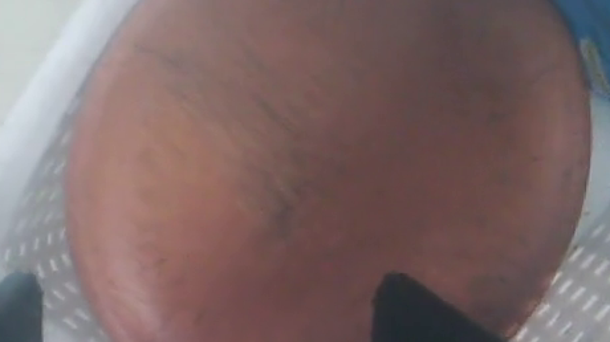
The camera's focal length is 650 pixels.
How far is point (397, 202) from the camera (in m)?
0.183
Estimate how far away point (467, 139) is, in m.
0.180
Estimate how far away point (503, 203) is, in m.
0.182
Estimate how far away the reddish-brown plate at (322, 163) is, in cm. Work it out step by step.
True size ≈ 14.3 cm
Opposite edges: (94, 312), (556, 13)
Size in the image = √((556 − 94)² + (312 − 13)²) = 550 px
Distance from the camera = focal length × true size / size in the image = 650 × 14.3 / 550 = 16.9 cm
